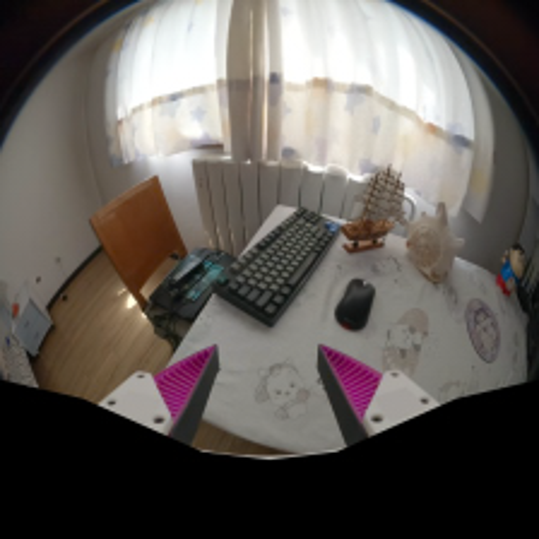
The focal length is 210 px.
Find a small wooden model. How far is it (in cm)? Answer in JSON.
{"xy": [369, 224], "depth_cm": 46.2}
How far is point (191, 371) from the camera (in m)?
0.108
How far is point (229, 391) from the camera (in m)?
0.273
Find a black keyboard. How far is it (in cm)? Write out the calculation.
Location: (287, 263)
Opposite edges: (255, 244), (304, 283)
Size in the image = √((304 − 255)² + (283 − 244)²) = 63 px
Actual size ≈ 13.4 cm
Depth = focal length × actual size ÷ size in the image = 210 × 13.4 ÷ 63 = 44.7 cm
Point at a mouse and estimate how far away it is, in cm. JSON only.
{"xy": [357, 304], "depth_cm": 36.7}
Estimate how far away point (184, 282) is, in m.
0.779
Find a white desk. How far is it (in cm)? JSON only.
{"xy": [289, 362], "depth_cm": 31.1}
